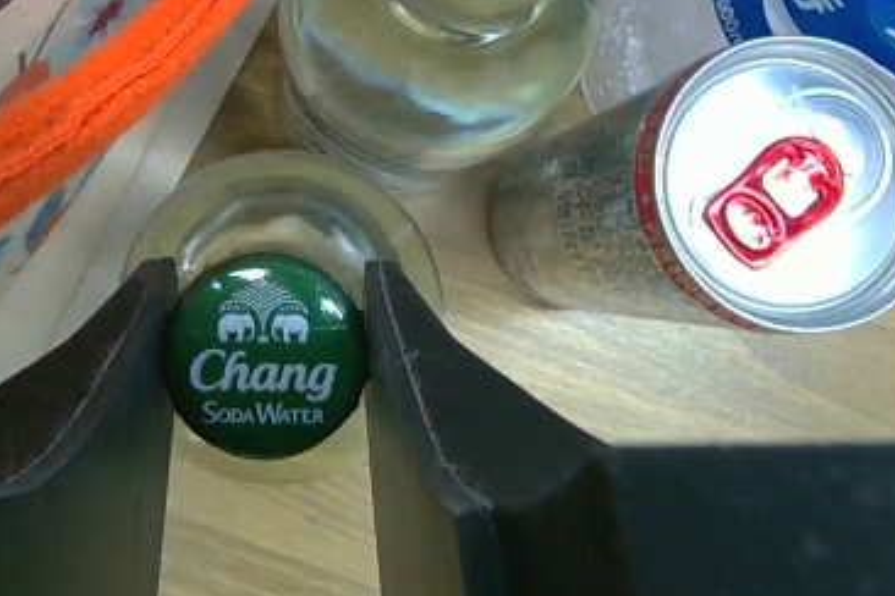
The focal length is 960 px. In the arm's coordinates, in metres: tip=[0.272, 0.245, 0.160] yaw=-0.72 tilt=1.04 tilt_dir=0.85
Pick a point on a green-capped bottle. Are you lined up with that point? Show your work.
Green-capped bottle: at (275, 352)
Going straight down, the gripper lands at: (270, 285)
Offset right in the picture ≈ 0.002 m
Offset up in the picture ≈ -0.009 m
Picture right, in the arm's axes = (cos(yaw), sin(yaw)) = (cos(-0.72), sin(-0.72)) = (0.752, -0.659)
Picture up, in the arm's axes = (-sin(yaw), cos(yaw)) = (0.659, 0.752)
Move = offset right · picture right + offset up · picture up = 0.002 · (0.752, -0.659) + (-0.009) · (0.659, 0.752) = (-0.004, -0.008) m
Goal = tip + move = (0.272, 0.245) + (-0.004, -0.008) = (0.268, 0.237) m
Distance to move = √((-0.004)² + (-0.008)²) = 0.009 m
Lined up (within 0.02 m)? 0.009 < 0.02, so yes
